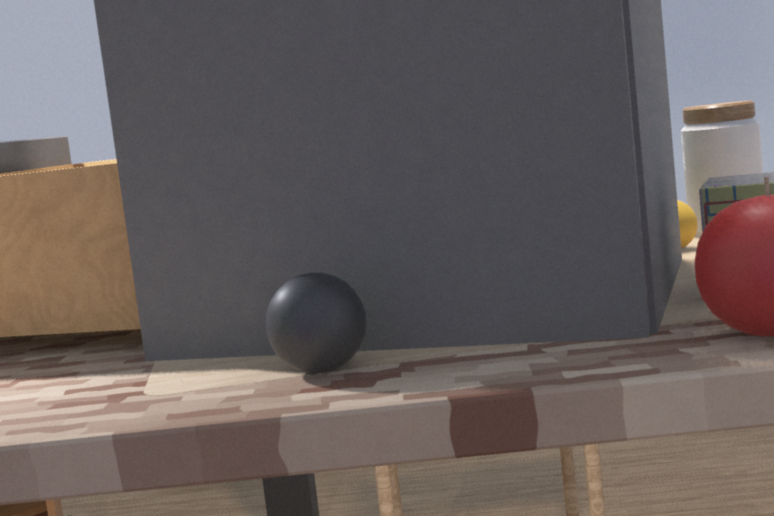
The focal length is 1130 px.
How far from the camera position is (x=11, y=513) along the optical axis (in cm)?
244.6

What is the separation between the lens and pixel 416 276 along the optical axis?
2.193 ft

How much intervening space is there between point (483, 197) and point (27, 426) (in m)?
0.279

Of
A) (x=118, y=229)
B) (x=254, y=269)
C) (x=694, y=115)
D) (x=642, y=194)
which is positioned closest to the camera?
(x=642, y=194)

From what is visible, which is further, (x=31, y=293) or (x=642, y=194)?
(x=31, y=293)

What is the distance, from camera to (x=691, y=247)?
95.6cm

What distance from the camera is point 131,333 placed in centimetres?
84.9

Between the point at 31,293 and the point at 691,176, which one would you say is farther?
the point at 691,176

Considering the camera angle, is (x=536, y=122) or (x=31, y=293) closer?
(x=536, y=122)

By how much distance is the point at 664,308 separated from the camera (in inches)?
27.65

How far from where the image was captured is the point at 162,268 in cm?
71.8

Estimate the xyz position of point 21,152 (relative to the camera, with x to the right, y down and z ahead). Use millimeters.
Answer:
(-312, -90, 964)

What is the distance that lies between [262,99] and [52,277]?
211 millimetres

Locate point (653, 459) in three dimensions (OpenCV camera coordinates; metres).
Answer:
(0.747, 0.564, 3.166)

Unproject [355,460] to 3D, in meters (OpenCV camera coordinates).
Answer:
(-0.015, 0.099, 0.552)

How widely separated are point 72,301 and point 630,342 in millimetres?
380

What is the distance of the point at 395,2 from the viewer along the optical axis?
64.7 cm

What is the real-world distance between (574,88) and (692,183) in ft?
1.368

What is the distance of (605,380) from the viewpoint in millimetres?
551

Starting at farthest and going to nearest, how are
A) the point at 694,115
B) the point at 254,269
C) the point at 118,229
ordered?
the point at 694,115 → the point at 118,229 → the point at 254,269

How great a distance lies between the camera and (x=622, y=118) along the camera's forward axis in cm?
61.9

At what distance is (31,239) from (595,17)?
40.9cm

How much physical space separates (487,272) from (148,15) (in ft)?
0.856
